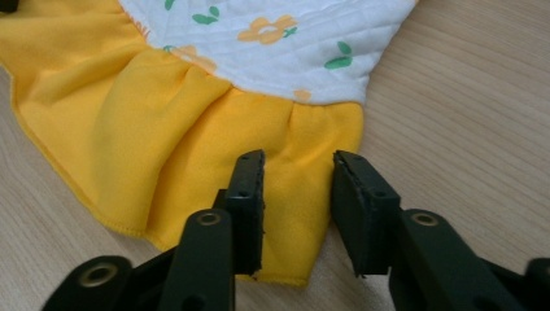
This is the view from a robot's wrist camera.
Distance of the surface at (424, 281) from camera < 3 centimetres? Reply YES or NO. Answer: NO
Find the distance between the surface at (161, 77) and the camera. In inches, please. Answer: 4.6 inches
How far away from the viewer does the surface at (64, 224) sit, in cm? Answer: 11.6 centimetres
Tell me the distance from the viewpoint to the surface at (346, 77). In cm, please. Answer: 12.2 centimetres
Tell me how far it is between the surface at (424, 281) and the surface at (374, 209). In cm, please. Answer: 2.0 centimetres
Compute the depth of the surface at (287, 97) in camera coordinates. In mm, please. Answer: 116 millimetres
